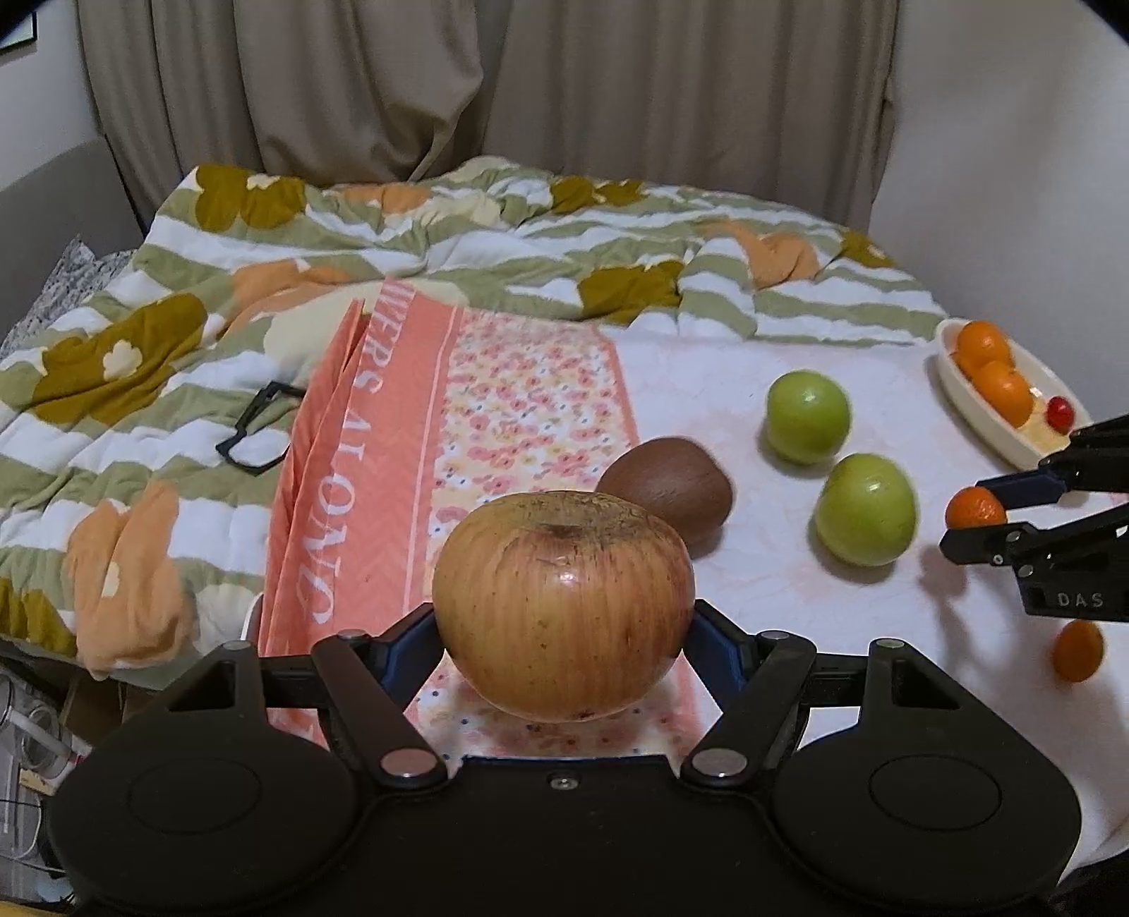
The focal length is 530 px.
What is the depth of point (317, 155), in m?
1.002
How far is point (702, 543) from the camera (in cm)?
24.8
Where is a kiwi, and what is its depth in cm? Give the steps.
Position in the image: (668, 475)
Opposite edges: (624, 453), (727, 516)
Size in the image = √((727 - 624)² + (516 - 453)²) = 121 px
True size ≈ 5.5 cm
Distance = focal length × true size / size in the image = 530 × 5.5 / 121 = 24.1 cm
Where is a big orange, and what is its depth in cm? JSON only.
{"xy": [1001, 383], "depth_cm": 29.5}
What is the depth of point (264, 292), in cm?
68.5
